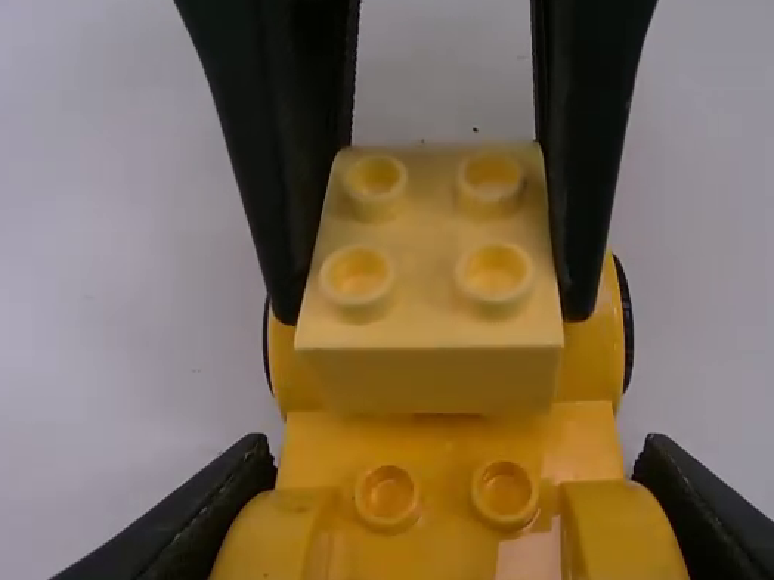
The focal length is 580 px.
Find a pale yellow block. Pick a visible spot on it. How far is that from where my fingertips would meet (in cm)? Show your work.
Where the fingertips would meet: at (449, 470), depth ≈ 9.5 cm
Pale yellow block: at (430, 371), depth ≈ 7.7 cm
Ahead = object depth - fingertip depth = 7.7 - 9.5 = -1.8 cm
Right of the fingertips ≈ -0.3 cm
Down from the fingertips ≈ -2.0 cm
Straight-line distance = sqrt(ahead^2 + right^2 + down^2) = sqrt((-1.8)^2 + (-0.3)^2 + (-2.0)^2) = 2.7 cm
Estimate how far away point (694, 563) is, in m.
0.07
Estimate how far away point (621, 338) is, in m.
0.09
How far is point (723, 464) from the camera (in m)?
0.10
